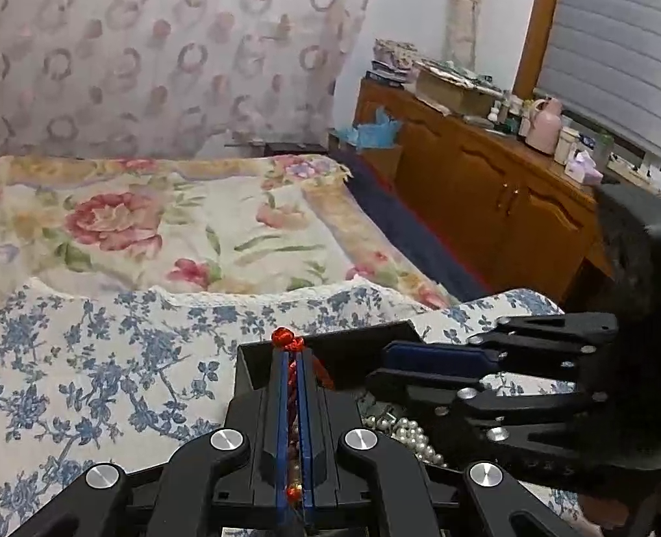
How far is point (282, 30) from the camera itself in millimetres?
1722

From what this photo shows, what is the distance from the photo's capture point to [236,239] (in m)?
0.946

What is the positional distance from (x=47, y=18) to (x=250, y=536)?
195.7 centimetres

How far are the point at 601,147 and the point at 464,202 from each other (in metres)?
0.671

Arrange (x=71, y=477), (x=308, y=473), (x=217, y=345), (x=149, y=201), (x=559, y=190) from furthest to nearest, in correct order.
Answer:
(x=559, y=190) → (x=149, y=201) → (x=217, y=345) → (x=71, y=477) → (x=308, y=473)

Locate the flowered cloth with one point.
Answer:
(86, 390)

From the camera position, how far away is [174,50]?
5.104 ft

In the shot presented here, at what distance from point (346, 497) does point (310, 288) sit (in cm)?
74.6

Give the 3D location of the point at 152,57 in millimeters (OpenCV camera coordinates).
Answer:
(-799, -978, 1523)

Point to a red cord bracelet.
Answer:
[291,398]

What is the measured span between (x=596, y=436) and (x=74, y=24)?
6.554 feet

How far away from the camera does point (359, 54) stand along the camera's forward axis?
6.582 ft

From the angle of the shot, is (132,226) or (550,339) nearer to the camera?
(550,339)

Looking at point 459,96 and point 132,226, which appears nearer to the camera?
point 132,226

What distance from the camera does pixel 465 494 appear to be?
0.066 meters

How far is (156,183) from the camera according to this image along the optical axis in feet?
3.523

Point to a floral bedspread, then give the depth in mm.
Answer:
(137,236), 859 mm

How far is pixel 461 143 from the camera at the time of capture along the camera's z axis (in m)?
1.589

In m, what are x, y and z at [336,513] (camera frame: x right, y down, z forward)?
(0.002, 0.048, 0.068)

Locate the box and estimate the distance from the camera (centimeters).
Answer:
(332,339), 26.6 centimeters

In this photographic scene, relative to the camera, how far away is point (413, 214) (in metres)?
1.221
